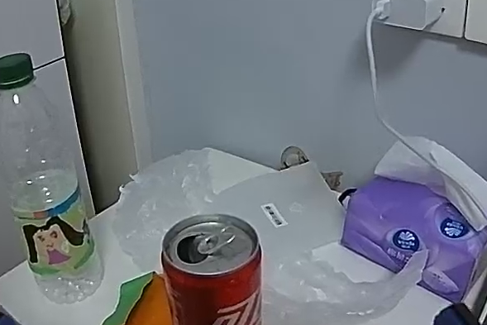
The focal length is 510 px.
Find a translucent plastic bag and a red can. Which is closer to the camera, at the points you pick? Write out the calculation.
Translucent plastic bag: pixel (307, 293), depth ≈ 43.1 cm
Red can: pixel (211, 255), depth ≈ 27.2 cm
Compare the depths: 27.2 < 43.1
Closer: red can
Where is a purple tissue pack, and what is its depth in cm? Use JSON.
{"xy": [394, 217], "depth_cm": 42.1}
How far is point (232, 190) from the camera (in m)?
0.503
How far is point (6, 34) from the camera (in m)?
0.540
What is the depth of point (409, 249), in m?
0.415
